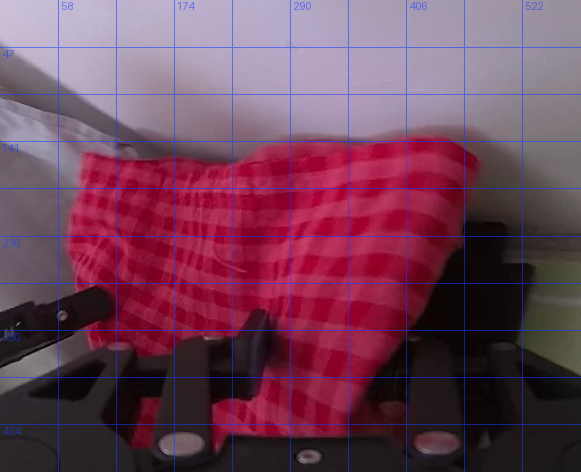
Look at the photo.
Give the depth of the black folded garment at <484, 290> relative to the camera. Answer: 16.8 cm
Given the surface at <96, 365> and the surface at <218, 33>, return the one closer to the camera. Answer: the surface at <96, 365>
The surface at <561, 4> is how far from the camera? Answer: 6.6 cm
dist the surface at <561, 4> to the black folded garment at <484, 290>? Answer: 12.7 cm
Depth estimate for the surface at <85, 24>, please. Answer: 15.8 cm
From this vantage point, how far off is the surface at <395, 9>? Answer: 9.1 cm
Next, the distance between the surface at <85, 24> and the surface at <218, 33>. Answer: 7.6 cm
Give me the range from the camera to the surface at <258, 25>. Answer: 11.8 cm
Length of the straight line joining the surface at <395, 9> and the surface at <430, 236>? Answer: 6.0 cm
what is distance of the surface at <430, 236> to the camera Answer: 11.3 cm
